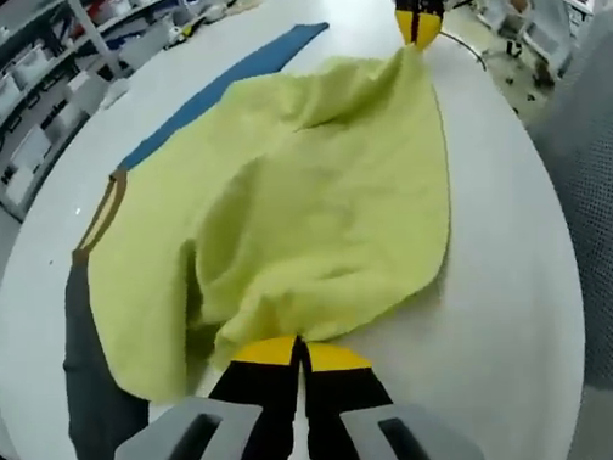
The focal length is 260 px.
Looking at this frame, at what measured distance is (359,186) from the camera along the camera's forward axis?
6.67 inches

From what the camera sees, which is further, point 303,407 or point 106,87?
point 106,87

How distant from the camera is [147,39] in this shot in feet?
3.130

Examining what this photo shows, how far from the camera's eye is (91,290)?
0.188 metres

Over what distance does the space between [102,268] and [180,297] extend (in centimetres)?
13.6

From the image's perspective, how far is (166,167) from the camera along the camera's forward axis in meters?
0.248

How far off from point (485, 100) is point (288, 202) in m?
0.228

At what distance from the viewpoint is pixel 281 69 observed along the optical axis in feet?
1.017

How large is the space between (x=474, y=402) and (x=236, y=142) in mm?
271

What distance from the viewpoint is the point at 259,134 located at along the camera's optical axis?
0.224m

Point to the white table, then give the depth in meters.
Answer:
[504,299], 0.111 meters

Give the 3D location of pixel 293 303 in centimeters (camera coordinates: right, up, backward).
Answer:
(-0.6, -3.7, -12.8)

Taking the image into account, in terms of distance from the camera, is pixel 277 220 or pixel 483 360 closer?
pixel 483 360

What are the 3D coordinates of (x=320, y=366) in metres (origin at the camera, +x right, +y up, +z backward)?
(0.005, -0.050, -0.085)

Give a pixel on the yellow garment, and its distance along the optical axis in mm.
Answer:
(285,196), 165 mm

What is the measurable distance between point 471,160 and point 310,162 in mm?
124

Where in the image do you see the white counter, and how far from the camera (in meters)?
(491,336), 0.104 meters

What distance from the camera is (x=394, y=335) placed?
0.122 metres

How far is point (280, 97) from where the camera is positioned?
218 millimetres

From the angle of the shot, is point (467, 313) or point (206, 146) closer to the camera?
point (467, 313)
